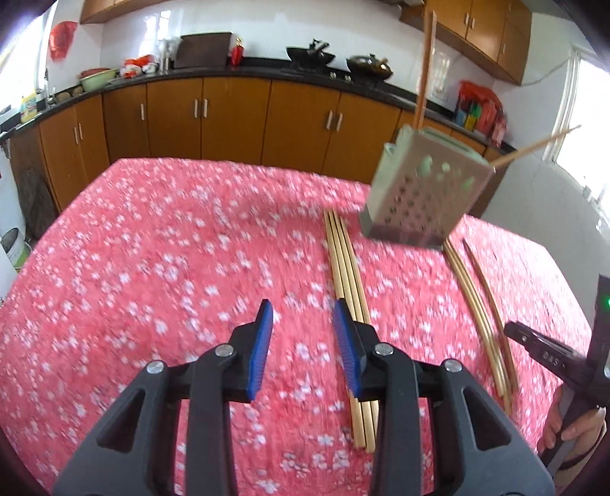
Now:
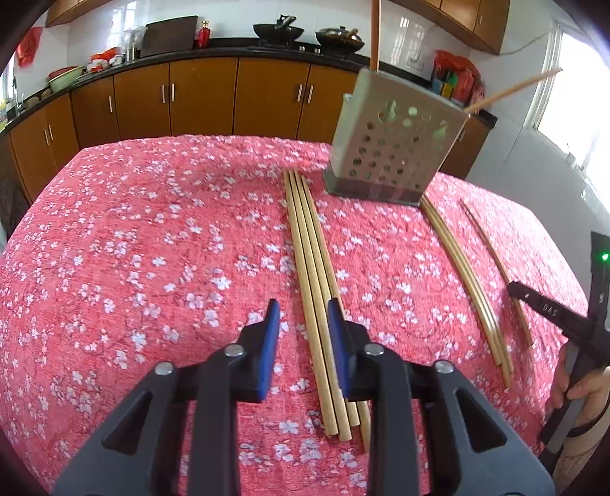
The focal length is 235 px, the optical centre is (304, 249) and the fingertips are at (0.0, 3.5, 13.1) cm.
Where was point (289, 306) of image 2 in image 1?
[331, 340]
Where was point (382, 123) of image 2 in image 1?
[418, 177]
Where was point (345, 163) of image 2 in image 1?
[382, 210]
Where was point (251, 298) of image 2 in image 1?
[299, 332]
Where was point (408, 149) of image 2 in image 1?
[438, 200]
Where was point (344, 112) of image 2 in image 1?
[384, 163]
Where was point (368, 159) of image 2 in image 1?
[402, 208]
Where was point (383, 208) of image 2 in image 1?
[410, 252]
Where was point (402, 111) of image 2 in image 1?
[436, 166]
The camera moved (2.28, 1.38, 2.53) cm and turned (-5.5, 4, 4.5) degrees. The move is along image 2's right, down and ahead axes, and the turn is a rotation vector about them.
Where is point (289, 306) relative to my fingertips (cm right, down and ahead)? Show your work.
Same point in image 1: (331, 340)
Lens distortion: small
Corrected for the turn = (331, 340) rotated by (5.5, -4, -4.5) degrees = (320, 313)
Disparity in x = 320 - 289 = 31 px
Pixels from centre = 320 - 304 = 16 px
Depth = (focal length × move right - pixels from centre × move ahead) / disparity = (235 × 2.28 - 16 × 2.53) / 31 = (535.8 - 40.48) / 31 = 495.32 / 31 = 16.0 cm
Right of the camera = (x - centre x) × depth / focal length = (289 - 304) × 16.0 / 235 = -1.0 cm
Down from the camera = (y - centre y) × depth / focal length = (306 - 249) × 16.0 / 235 = 3.9 cm
Offset = (right, down, depth) - fingertips = (-1.0, 3.9, 16.0) - (0.0, 3.5, 13.1) = (-1.0, 0.4, 2.9) cm
Between the fingers? no
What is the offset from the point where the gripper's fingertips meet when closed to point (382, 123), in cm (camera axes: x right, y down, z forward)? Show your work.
Same point in image 1: (418, 177)
Lens distortion: too large to triangulate
Depth by eye ≈ 18.4 cm
Right of the camera ≈ 7.1 cm
Down from the camera ≈ -11.4 cm
Offset = (right, down, depth) - fingertips = (7.1, -11.4, 18.4) - (0.0, 3.5, 13.1) = (7.1, -14.9, 5.3) cm
Between the fingers? no
